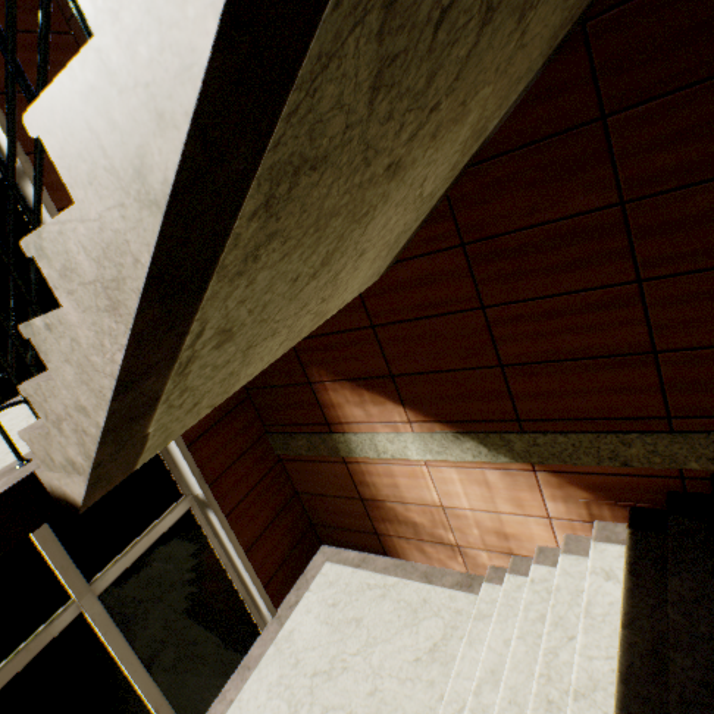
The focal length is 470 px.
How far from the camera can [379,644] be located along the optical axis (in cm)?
472

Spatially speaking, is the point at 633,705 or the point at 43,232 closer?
the point at 43,232

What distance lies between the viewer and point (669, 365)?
122 inches

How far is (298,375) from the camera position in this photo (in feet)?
16.1

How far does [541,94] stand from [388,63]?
7.04 ft

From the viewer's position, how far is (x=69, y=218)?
906 millimetres

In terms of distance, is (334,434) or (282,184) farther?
(334,434)

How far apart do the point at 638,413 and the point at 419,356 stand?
5.31 feet

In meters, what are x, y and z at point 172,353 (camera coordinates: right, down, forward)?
(-0.51, -0.01, 1.29)

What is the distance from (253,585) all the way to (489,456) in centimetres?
304

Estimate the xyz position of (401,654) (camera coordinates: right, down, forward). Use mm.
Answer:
(404, 2716, 4546)

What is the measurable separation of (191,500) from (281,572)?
149cm

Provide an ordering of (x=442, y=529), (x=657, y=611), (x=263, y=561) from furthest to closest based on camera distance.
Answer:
(x=263, y=561) > (x=442, y=529) > (x=657, y=611)

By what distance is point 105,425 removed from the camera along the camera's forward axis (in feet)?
4.25

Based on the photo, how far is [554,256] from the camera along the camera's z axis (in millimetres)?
3101

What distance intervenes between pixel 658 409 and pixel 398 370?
76.0 inches

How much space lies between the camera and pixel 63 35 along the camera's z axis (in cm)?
408

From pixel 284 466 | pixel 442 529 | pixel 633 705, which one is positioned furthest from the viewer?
pixel 284 466

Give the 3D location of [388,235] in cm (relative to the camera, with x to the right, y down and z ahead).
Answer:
(18, -69, 260)

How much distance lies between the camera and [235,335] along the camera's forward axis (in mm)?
1663

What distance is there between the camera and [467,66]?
57.8 inches

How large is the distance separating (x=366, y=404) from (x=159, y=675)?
10.4 ft

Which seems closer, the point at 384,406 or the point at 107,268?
the point at 107,268
